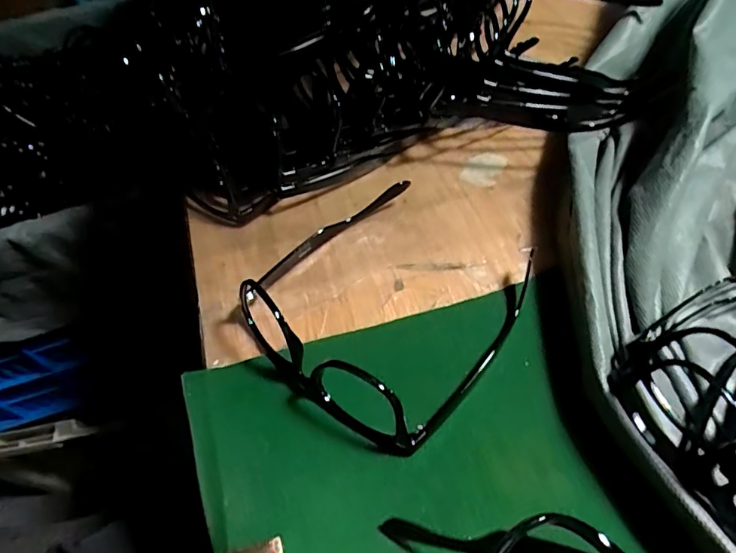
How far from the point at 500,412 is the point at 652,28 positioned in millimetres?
349

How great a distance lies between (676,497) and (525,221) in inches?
8.03

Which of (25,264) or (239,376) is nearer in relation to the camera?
(239,376)

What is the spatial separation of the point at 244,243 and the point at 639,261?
0.876 ft

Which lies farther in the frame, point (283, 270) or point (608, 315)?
point (283, 270)

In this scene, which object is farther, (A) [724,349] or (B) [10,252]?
(B) [10,252]

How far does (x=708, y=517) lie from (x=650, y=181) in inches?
7.41

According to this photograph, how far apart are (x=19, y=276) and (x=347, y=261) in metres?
0.397

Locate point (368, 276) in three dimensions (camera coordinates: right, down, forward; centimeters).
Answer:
(0.0, 0.0, 35.9)

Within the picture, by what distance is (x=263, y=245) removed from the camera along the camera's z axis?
1.264 ft

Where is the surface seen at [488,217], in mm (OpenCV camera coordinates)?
(91, -44, 384)

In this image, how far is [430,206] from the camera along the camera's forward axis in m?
0.394

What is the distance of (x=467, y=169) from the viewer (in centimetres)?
41.6

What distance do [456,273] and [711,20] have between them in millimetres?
243

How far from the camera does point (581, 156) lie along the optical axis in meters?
0.358

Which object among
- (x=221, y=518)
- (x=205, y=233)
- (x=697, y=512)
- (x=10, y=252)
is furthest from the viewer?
(x=10, y=252)

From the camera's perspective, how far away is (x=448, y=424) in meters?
0.292

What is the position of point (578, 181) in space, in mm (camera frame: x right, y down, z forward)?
(138, -62, 336)

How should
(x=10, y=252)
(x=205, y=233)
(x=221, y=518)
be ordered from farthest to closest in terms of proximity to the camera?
(x=10, y=252) → (x=205, y=233) → (x=221, y=518)

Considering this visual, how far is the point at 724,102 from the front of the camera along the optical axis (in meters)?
0.306

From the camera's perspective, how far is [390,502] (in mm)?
268

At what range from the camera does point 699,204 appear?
34.0 cm

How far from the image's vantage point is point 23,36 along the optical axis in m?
0.684
